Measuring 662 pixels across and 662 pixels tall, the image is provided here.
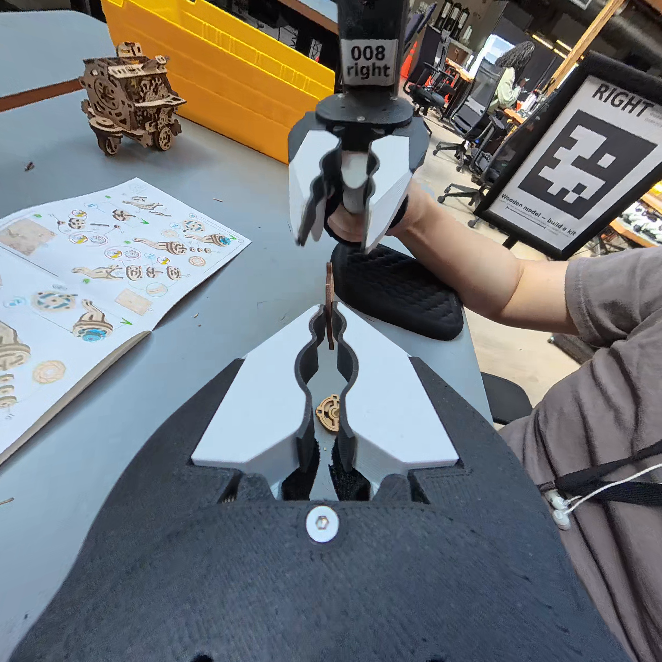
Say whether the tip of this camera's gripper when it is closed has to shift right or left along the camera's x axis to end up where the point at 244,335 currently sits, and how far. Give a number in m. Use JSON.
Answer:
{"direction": "left", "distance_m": 0.075}

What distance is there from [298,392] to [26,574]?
0.166 meters

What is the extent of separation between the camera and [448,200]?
2920 millimetres

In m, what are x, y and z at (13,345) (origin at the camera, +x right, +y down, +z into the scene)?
(-0.189, 0.009, 0.165)

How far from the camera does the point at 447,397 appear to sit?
8.0 centimetres

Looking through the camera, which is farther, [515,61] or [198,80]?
[515,61]

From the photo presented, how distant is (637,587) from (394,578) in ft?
1.103

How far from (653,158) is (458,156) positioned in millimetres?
4149

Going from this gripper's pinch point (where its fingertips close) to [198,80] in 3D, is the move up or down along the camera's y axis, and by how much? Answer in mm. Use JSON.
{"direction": "up", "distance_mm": 326}

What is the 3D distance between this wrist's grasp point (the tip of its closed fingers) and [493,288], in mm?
295

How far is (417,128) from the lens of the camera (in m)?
0.198

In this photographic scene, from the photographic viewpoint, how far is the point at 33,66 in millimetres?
358

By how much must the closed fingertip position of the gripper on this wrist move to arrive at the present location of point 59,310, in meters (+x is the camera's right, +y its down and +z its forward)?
(-0.181, 0.001, 0.033)

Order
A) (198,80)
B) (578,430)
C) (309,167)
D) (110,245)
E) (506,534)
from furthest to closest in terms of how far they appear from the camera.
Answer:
(198,80) → (578,430) → (110,245) → (309,167) → (506,534)

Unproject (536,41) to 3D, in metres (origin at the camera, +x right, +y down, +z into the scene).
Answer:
(3.584, -5.050, 4.840)

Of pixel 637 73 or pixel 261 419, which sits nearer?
pixel 261 419

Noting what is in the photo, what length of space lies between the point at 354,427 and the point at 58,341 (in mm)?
206

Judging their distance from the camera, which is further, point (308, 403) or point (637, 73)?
point (637, 73)

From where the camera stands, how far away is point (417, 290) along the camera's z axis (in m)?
0.350

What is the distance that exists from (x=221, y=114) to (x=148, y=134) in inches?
5.73

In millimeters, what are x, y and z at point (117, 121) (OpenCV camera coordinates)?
(-228, -224, 297)

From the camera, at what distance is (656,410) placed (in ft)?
0.830

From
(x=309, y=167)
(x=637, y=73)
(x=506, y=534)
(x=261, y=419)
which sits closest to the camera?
(x=506, y=534)

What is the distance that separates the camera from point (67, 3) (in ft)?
7.614

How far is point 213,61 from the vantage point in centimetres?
35.7

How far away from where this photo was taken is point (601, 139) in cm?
53.4

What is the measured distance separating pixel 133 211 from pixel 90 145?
12.3 centimetres
